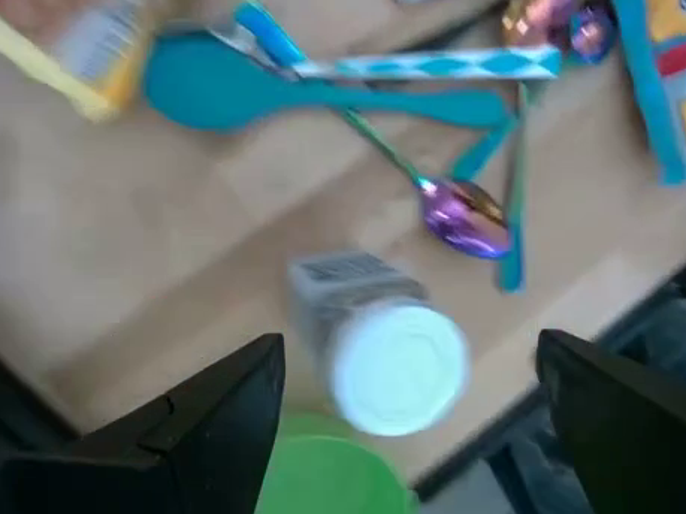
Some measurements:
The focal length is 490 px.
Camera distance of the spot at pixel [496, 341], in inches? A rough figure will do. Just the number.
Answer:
12
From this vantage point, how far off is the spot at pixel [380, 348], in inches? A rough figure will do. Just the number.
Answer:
6
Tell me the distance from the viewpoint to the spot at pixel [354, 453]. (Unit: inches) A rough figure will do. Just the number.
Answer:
10
